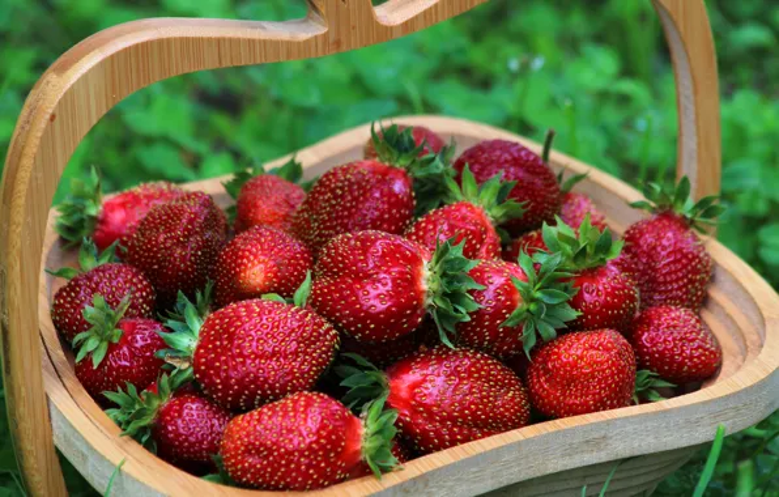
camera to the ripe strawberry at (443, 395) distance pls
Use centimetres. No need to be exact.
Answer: 50
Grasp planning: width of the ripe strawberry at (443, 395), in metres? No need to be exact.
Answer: 0.03
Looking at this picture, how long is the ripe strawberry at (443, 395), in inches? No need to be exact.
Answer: 2
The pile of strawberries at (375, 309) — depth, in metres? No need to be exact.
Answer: 0.50
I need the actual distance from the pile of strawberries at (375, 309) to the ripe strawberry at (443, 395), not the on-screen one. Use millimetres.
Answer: 32
